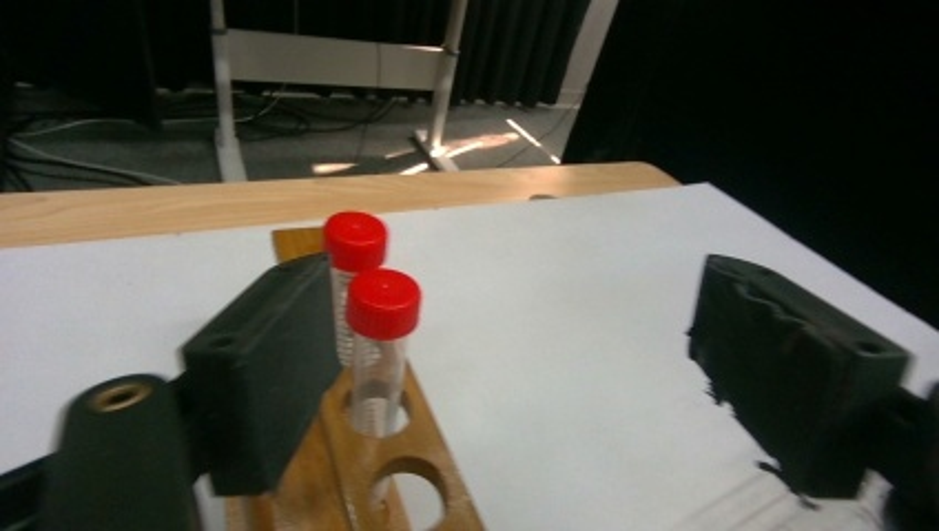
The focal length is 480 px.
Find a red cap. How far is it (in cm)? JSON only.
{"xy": [382, 308], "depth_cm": 12.8}
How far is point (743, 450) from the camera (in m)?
0.289
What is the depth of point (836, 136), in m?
0.980
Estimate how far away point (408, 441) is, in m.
0.150
